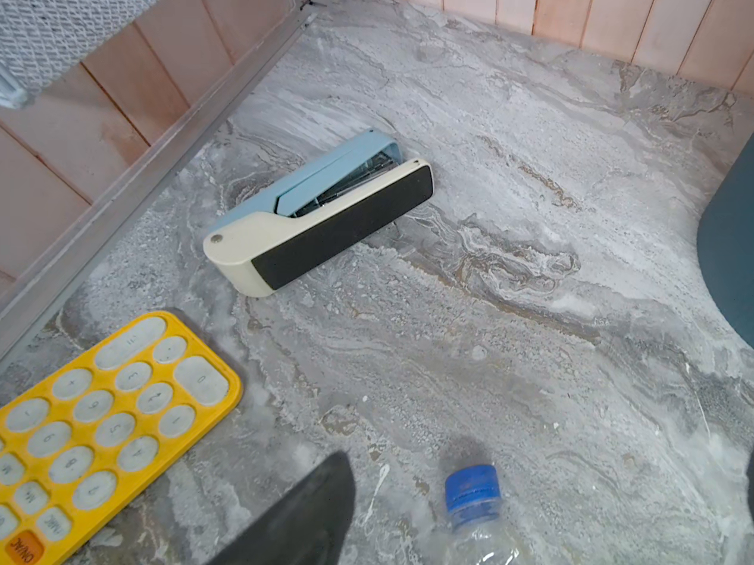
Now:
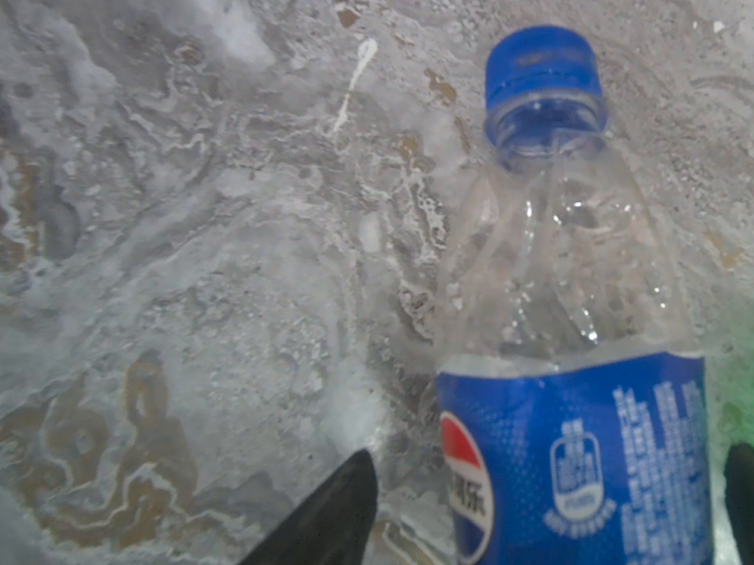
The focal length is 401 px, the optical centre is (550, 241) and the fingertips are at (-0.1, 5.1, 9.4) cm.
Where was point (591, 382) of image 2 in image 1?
out of view
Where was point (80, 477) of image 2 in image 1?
out of view
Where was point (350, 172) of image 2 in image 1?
[372, 545]
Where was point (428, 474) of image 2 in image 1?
out of view
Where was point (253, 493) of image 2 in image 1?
out of view
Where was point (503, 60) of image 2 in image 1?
[454, 486]
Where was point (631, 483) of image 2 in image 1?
out of view
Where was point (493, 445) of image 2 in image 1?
out of view
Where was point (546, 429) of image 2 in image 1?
out of view
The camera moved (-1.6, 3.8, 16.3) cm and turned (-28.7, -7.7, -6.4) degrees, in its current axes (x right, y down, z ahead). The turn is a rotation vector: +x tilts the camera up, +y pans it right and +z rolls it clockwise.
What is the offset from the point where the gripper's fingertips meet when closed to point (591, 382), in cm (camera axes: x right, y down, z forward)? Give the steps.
Same point in image 1: out of view, so can't triangulate
Depth by eye ≈ 7.6 cm
Right of the camera ≈ 0.8 cm
Down from the camera ≈ 2.5 cm
Offset = (right, down, depth) − fingertips = (0.8, 2.5, 7.6) − (-0.1, 5.1, 9.4) = (0.9, -2.6, -1.8) cm
Between the fingers? no
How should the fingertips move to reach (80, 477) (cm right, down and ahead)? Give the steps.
Same point in image 1: out of view, so can't triangulate
Depth by eye ≈ 10.8 cm
Right of the camera ≈ -12.7 cm
Down from the camera ≈ 6.0 cm
Offset = (right, down, depth) − fingertips = (-12.7, 6.0, 10.8) − (-0.1, 5.1, 9.4) = (-12.6, 0.9, 1.4) cm
Between the fingers? no
